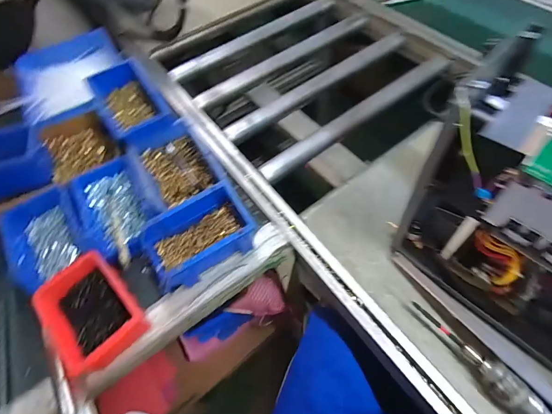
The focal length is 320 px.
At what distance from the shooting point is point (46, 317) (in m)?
0.472

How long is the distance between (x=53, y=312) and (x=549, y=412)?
0.657 m

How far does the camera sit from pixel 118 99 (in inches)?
25.28

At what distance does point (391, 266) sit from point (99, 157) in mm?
574

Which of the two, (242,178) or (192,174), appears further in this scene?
(242,178)

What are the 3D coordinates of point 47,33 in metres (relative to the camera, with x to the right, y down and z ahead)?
(-0.618, -0.475, 0.912)

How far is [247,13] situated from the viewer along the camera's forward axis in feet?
3.335

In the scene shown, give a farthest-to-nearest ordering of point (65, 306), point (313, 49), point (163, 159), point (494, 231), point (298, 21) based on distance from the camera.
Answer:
point (298, 21), point (313, 49), point (163, 159), point (65, 306), point (494, 231)

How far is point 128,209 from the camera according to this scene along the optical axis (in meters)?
0.561

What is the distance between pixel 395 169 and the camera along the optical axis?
0.602 metres

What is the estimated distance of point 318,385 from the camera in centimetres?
50.2

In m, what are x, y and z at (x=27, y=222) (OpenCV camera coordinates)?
(-0.409, 0.026, 0.564)

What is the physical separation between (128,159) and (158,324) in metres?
0.289

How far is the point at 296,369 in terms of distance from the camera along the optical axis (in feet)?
1.714

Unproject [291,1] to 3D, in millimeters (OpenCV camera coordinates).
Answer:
(54, -670, 1017)

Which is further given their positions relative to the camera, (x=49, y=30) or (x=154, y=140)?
(x=49, y=30)

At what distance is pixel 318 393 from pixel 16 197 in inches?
23.90

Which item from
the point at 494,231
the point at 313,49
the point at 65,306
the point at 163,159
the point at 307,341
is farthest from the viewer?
the point at 313,49

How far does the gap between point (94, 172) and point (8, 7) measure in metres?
0.698

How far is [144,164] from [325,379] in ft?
1.582

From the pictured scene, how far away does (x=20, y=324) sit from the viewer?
1.689ft

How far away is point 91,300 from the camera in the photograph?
0.498m
